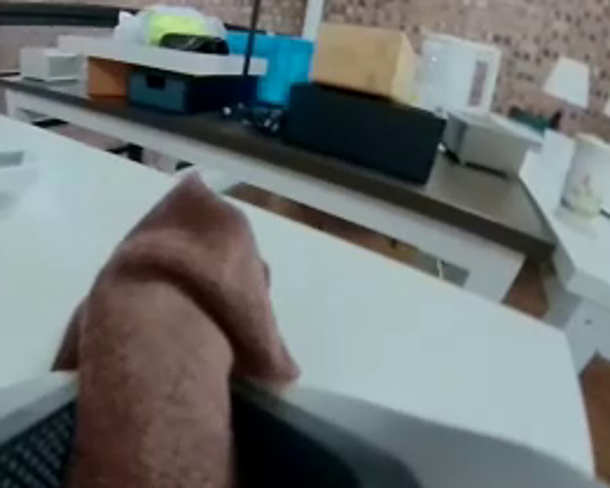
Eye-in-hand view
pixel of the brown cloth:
x=146, y=442
